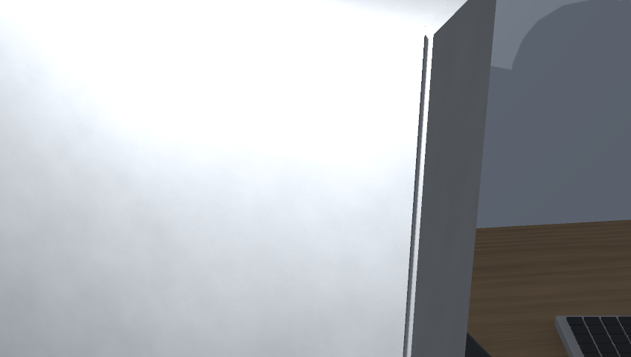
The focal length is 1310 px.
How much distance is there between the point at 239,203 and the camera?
84.7 cm

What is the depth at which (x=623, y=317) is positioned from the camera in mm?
1413

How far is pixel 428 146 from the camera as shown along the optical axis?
0.797 metres

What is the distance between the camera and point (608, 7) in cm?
177.5

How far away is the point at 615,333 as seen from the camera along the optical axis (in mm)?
1382

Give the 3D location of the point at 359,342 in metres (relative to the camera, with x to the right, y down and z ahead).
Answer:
(0.028, 0.107, 0.854)

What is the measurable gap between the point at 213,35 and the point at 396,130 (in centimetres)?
12.8

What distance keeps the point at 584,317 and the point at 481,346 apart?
14.3cm

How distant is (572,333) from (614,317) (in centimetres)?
5.9

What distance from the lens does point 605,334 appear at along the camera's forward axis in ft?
4.534

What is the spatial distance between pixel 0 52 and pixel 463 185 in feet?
1.076

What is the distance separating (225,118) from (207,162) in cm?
3.4

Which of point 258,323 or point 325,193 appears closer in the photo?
point 325,193

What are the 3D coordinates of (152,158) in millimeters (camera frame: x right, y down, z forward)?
(-107, -13, 857)

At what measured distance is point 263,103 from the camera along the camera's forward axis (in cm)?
81.4

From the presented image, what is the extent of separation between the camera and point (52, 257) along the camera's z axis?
3.007ft

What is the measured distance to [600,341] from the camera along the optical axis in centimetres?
136.6

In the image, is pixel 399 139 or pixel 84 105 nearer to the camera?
pixel 399 139

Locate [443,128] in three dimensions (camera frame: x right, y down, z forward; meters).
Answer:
(0.080, -0.032, 0.827)

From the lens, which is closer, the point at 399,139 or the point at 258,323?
the point at 399,139

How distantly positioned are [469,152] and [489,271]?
25.24 inches
